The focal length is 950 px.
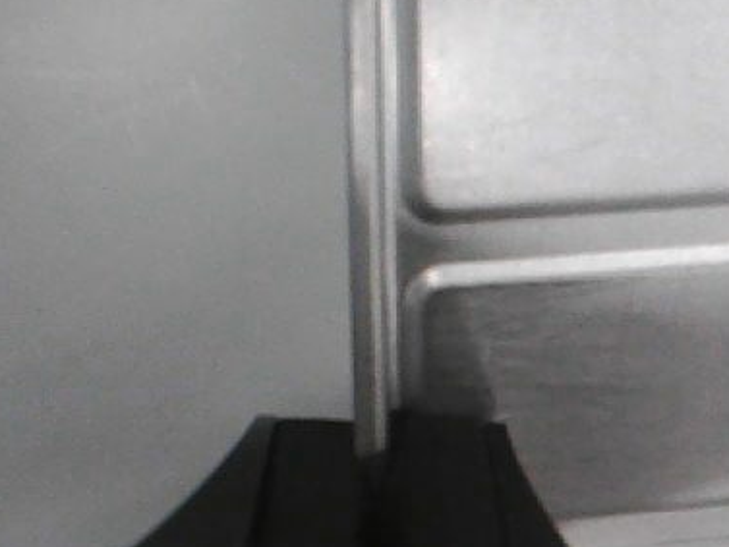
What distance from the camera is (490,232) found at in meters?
0.13

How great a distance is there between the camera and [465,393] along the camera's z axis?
0.13 m

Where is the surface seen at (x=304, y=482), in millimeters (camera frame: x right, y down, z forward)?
(-6, 22, 102)

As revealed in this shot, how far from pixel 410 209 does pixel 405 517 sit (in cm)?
4.4

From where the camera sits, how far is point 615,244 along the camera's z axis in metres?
0.13

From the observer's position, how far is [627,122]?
125mm

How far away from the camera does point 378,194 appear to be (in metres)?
0.12

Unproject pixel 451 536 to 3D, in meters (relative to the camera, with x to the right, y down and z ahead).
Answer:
(0.008, 0.025, 0.091)

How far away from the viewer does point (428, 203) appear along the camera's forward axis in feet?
0.41

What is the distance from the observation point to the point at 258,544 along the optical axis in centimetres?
9.0

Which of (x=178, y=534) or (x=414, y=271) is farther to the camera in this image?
(x=414, y=271)

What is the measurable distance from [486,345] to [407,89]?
35 mm

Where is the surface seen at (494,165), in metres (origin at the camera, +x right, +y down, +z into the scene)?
(0.017, -0.014, 0.124)

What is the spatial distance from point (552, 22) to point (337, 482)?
64mm

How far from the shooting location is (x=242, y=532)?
88mm

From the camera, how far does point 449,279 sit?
4.92 inches

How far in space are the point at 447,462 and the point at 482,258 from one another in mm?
32

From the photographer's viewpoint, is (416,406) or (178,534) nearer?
(178,534)

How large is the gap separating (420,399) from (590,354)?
0.97 inches

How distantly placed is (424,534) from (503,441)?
2.5 centimetres
